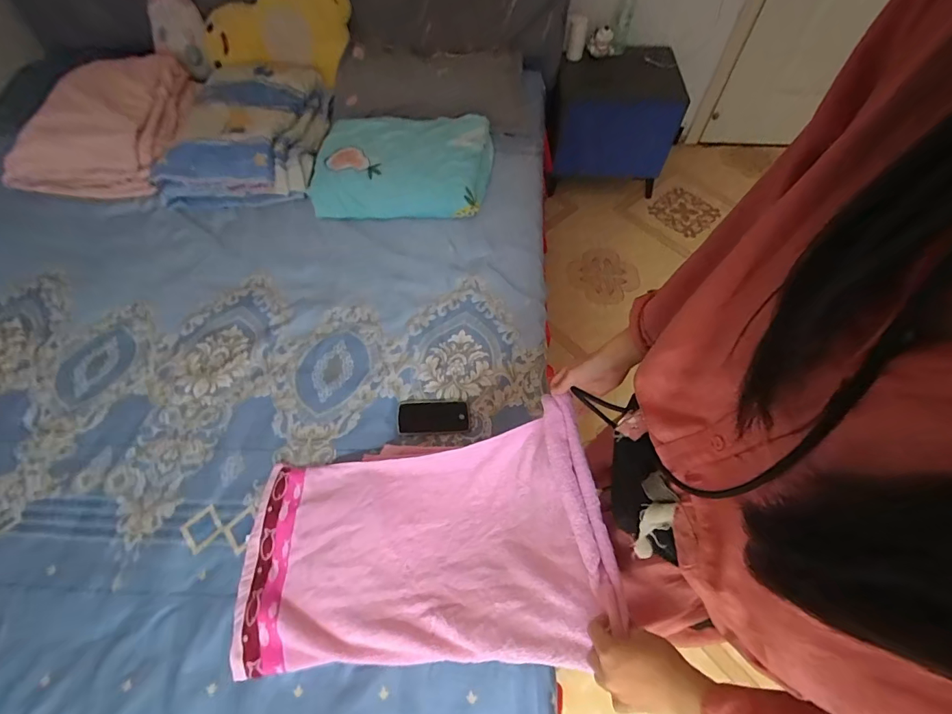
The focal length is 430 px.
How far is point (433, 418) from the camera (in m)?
1.002
